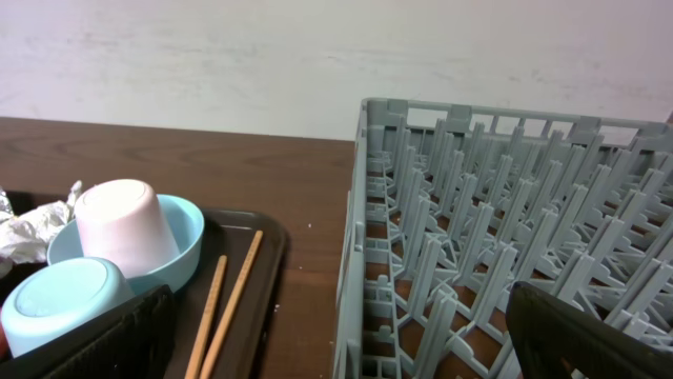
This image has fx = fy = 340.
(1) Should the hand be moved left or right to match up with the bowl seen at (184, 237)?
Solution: Left.
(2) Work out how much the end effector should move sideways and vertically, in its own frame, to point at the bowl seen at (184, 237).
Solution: 0.147 metres left / 0.111 metres down.
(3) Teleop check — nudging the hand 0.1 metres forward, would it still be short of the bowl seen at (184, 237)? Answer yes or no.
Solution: yes
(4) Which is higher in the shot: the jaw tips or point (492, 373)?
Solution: The jaw tips.
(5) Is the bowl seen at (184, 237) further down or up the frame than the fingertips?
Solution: Up.
